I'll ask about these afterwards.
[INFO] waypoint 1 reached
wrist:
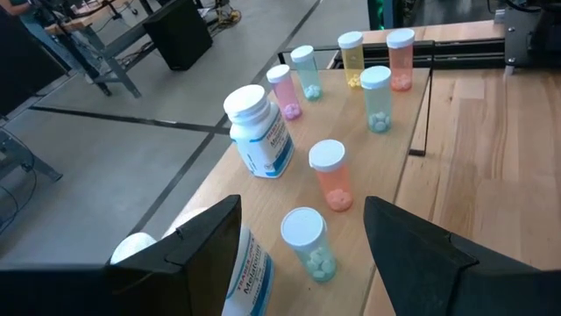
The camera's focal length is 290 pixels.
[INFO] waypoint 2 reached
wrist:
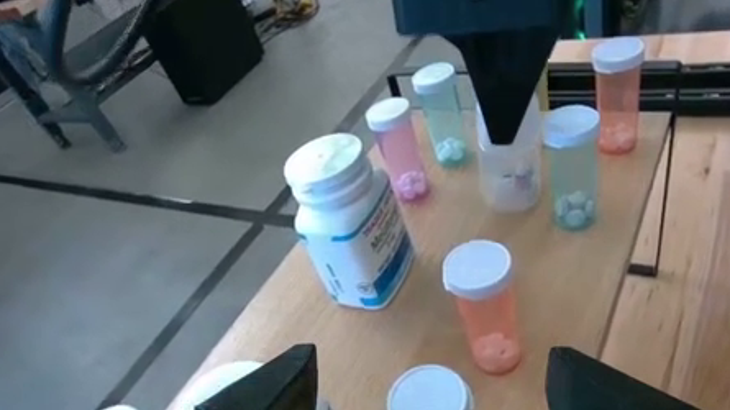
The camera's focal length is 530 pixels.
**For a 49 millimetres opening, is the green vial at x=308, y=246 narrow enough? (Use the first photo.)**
yes

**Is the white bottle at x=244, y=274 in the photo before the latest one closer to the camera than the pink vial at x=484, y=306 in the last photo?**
yes

